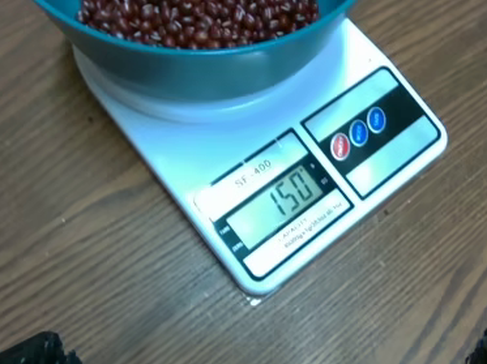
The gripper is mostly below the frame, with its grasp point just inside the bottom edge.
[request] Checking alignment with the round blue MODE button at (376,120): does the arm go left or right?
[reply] right
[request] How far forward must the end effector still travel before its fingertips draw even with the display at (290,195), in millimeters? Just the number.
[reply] 135
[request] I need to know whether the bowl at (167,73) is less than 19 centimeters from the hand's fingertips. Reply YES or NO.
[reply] YES
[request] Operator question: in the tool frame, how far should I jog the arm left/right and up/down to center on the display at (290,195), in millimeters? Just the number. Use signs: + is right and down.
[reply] [8, 22]
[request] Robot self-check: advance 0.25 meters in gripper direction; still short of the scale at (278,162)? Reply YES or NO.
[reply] NO
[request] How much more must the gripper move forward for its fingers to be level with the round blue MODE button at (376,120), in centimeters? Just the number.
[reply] 17
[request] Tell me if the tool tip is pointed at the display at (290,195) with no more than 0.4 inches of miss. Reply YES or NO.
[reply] NO
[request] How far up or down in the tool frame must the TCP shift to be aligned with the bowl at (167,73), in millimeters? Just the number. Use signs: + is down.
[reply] -46
